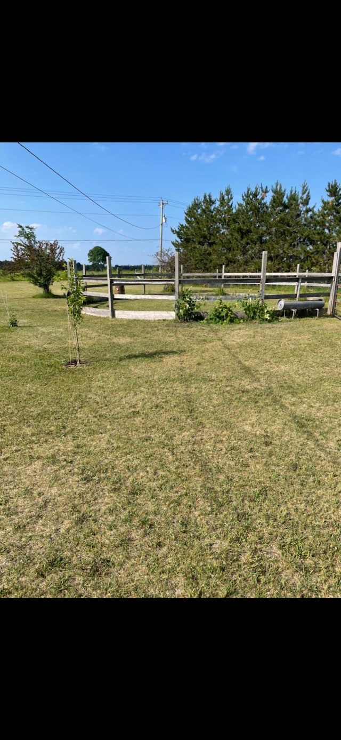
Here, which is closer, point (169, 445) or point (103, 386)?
point (169, 445)

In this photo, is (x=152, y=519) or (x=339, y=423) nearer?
(x=152, y=519)

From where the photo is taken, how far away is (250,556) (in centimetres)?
191

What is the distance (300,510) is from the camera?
2.27 m

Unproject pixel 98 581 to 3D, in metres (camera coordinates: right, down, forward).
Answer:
(-0.38, 1.12, 1.74)

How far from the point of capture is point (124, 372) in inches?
213

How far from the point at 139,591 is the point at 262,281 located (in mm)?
9348

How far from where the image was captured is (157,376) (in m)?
5.19

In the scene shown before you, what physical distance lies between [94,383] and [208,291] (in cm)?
1916

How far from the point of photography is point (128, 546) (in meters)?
2.00

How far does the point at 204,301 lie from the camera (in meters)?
10.4

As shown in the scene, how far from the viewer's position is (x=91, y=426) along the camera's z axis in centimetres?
357

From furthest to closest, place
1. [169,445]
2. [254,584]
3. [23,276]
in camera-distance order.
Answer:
[23,276], [169,445], [254,584]

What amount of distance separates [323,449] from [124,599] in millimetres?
2215

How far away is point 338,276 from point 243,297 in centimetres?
286

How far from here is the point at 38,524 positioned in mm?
2188

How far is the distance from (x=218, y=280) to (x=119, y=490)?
26.4ft

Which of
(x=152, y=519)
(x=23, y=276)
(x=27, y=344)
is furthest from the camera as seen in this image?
(x=23, y=276)

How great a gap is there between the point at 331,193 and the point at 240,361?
86.9 ft

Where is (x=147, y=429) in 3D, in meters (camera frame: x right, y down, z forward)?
(-0.24, 0.63, 3.48)

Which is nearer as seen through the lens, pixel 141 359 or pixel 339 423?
pixel 339 423

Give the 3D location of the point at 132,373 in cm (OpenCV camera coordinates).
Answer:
(-62, 6, 532)

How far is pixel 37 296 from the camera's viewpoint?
62.1ft
